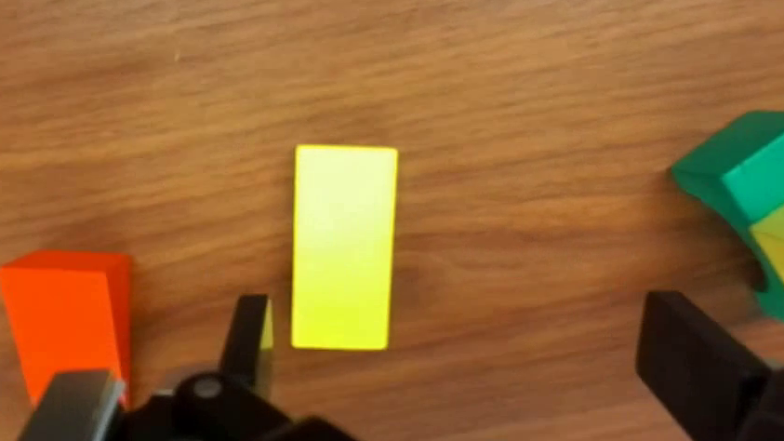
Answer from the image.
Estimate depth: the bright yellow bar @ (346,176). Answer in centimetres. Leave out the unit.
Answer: 19.2
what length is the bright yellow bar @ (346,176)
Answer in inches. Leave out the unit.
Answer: 2.3
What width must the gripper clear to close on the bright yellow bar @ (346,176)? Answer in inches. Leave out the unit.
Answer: 1.1
